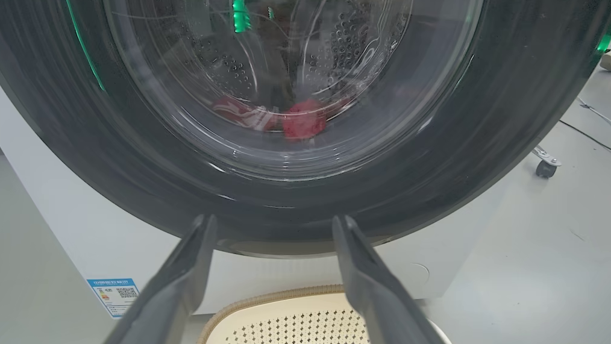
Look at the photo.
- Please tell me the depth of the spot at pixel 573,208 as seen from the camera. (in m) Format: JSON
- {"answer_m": 0.805}
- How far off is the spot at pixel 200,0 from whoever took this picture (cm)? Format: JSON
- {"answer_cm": 25.9}
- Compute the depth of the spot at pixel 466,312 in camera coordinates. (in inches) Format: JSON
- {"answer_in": 21.4}
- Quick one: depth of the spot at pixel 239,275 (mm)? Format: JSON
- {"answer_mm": 415}
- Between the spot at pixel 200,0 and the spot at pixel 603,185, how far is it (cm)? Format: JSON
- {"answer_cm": 117.5}
